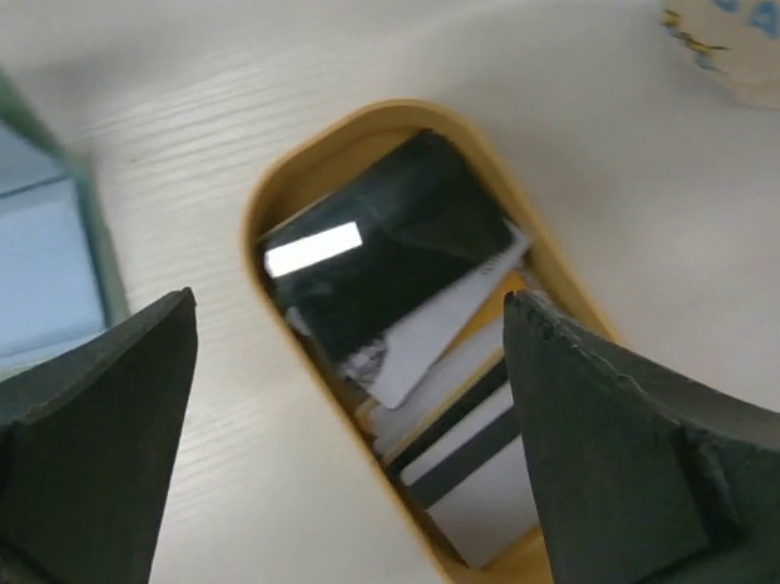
To be in the horizontal centre of the wrist-camera image, the wooden tray at (251, 228) would need to be nudged to the right.
In this picture, the wooden tray at (251, 228) is positioned, with respect to the credit cards at (397, 274), to the left.
